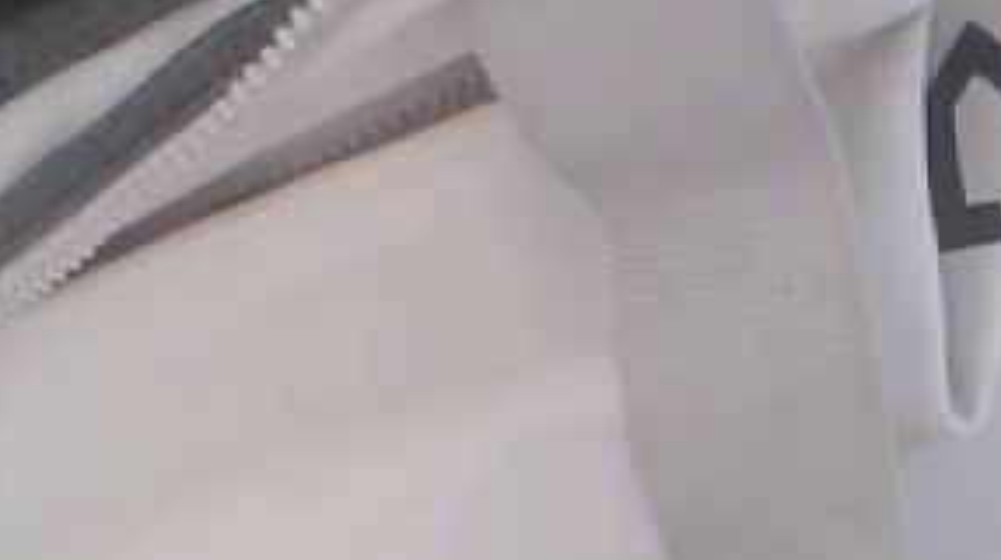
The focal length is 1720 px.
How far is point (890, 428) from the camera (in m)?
0.24
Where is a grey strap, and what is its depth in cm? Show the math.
Position in the image: (708, 271)
Edges: (616, 345), (862, 255)
Size in pixels = sqrt((862 - 616)^2 + (345 - 255)^2) = 262 px
Actual size ≈ 3.9 cm
Distance from the camera = focal length * actual size / size in pixels = 1720 * 3.9 / 262 = 25.6 cm
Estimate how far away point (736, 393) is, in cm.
25.3
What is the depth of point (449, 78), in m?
0.26
